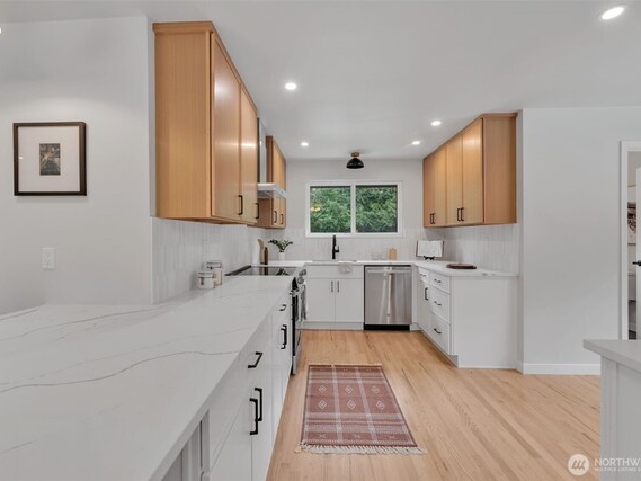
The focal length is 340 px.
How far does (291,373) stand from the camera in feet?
9.94

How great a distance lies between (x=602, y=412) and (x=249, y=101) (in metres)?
2.72

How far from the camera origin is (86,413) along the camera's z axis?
68 cm

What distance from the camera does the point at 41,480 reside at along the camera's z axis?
49 cm

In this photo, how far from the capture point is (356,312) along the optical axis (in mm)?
4496

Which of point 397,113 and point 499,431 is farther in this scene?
point 397,113

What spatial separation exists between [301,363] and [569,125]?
3283 millimetres

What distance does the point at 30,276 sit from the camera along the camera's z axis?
175 cm

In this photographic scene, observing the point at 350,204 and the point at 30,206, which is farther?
the point at 350,204

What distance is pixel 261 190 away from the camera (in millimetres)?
3212

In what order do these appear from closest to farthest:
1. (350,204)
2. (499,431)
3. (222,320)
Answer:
(222,320), (499,431), (350,204)

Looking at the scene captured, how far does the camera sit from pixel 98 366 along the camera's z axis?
3.03ft

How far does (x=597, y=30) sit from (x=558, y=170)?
56.9 inches

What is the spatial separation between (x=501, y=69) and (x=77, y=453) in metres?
2.84

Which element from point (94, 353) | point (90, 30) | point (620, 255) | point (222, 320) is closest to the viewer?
point (94, 353)

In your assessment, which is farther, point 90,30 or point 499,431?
point 499,431

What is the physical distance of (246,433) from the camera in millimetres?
1216

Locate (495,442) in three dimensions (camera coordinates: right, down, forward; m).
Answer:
(1.05, 1.21, 2.09)

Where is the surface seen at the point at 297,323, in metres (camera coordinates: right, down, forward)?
(-0.21, 0.77, 3.17)

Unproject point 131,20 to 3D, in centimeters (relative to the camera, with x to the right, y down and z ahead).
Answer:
(-97, -113, 173)

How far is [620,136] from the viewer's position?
3.10m

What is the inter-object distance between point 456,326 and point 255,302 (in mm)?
2265

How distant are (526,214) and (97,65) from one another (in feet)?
11.0
